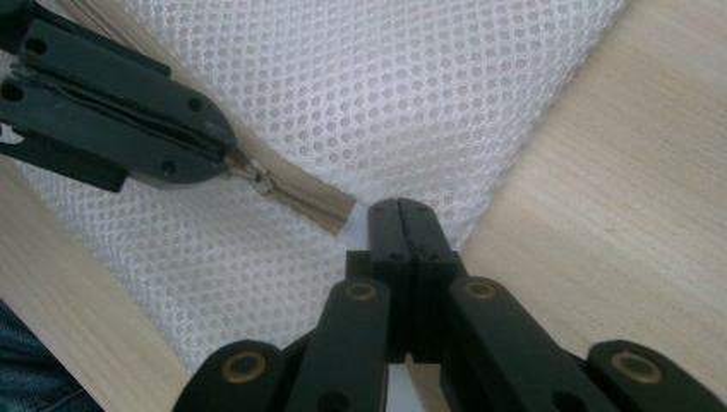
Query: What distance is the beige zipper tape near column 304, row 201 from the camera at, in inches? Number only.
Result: 4.4
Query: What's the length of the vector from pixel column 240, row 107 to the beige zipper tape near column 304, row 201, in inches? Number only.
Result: 1.5
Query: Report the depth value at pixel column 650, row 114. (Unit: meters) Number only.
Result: 0.105
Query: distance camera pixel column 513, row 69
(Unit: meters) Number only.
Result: 0.107
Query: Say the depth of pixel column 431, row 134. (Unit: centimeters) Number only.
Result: 10.8
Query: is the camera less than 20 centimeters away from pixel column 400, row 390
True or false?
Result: True.
